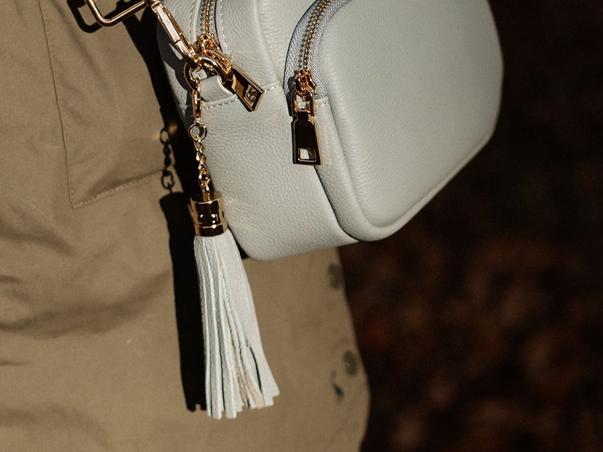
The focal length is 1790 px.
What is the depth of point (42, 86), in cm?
81.0
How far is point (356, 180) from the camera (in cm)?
79.8
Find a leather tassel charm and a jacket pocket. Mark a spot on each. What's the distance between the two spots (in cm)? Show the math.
Leather tassel charm: at (229, 317), depth ≈ 82.1 cm
Jacket pocket: at (126, 51), depth ≈ 82.6 cm
Offset across the image ≈ 13.1 cm
Depth offset = 82.6 - 82.1 = 0.5 cm
Total distance = sqrt(offset across the image^2 + depth offset^2) = sqrt(13.1^2 + 0.5^2) = 13.1 cm
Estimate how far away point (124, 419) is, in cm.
84.9
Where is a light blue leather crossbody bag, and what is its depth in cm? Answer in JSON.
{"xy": [325, 93], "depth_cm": 78.9}
